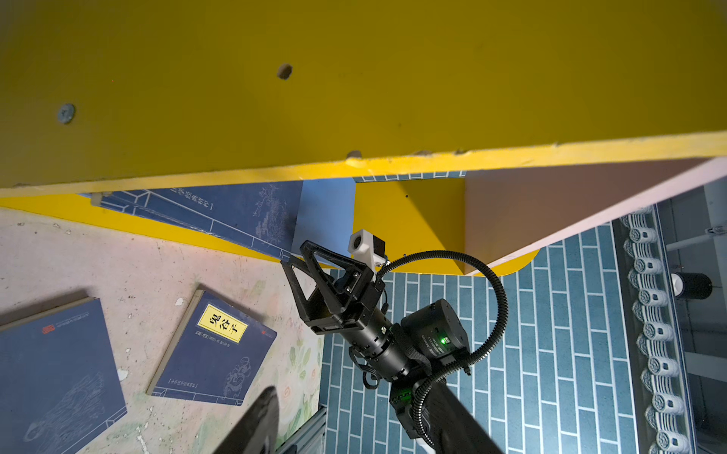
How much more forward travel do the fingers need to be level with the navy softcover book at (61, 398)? Roughly 3.5 inches ahead of the tips.
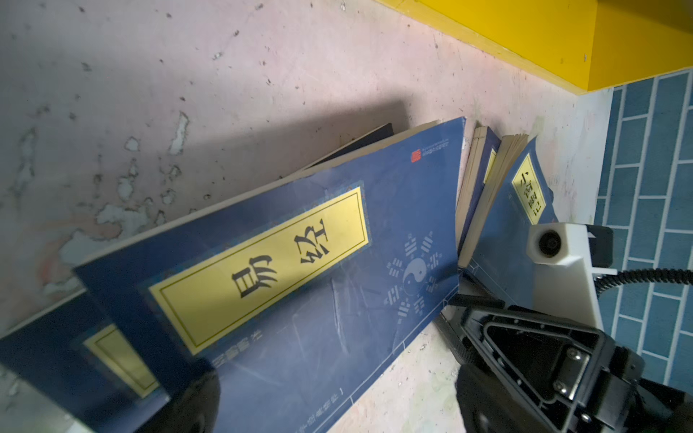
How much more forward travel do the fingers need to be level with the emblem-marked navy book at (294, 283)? Roughly 1.0 inches ahead of the tips.
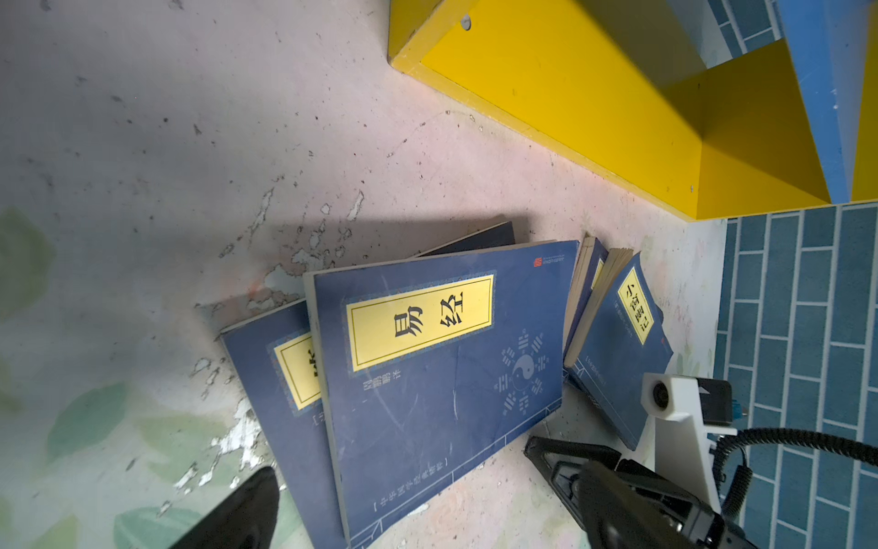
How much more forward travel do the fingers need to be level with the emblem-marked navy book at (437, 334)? Roughly 3.2 inches ahead of the tips.
